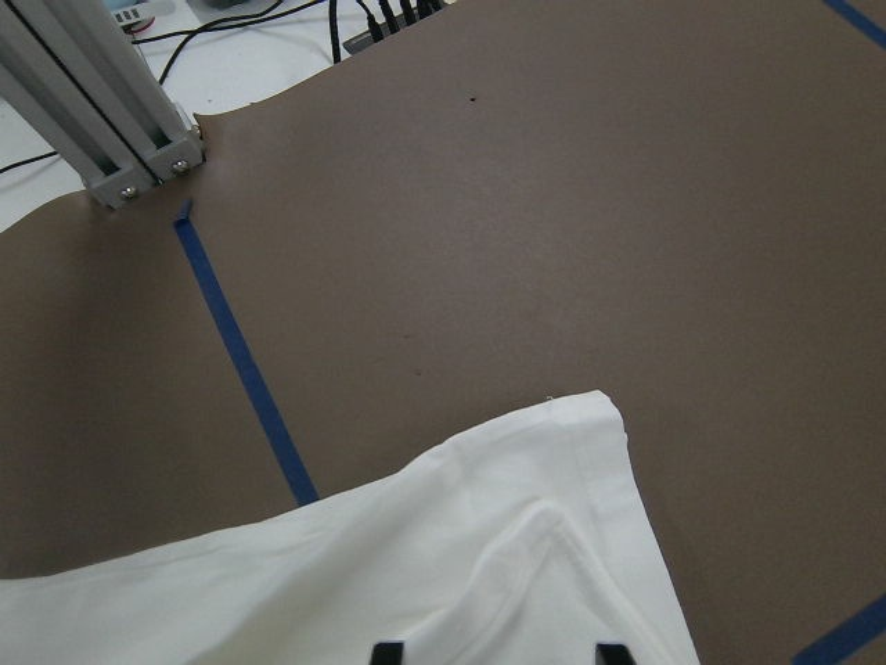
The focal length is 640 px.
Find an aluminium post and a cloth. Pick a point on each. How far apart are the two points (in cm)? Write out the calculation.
Aluminium post: pixel (96, 126), depth ≈ 33.2 cm
Cloth: pixel (457, 553), depth ≈ 27.5 cm
Difference in the image plane ≈ 27.5 cm
Depth difference = 33.2 − 27.5 = 5.7 cm
Distance = √(difference in the image plane² + depth difference²) = √(27.5² + 5.7²) = 28.1 cm
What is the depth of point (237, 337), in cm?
33.6
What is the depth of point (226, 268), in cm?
35.6
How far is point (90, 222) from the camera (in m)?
0.380
